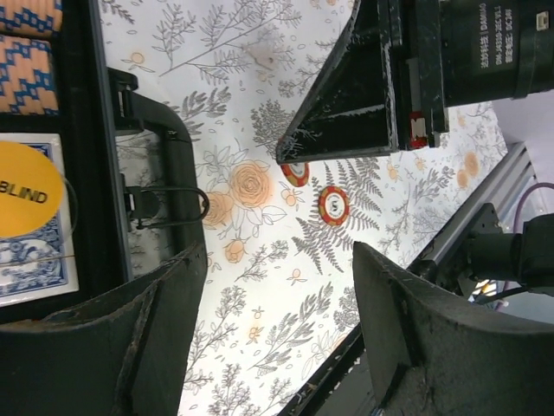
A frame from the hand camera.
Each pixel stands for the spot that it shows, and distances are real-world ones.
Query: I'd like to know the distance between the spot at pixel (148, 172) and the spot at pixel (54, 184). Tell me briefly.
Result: Estimated: 7.2cm.
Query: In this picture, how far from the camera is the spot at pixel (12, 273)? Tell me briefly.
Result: The spot at pixel (12, 273) sits about 17.3cm away.
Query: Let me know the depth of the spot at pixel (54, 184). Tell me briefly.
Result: I'd estimate 17.6cm.
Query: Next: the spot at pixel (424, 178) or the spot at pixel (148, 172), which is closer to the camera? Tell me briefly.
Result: Closer: the spot at pixel (148, 172)
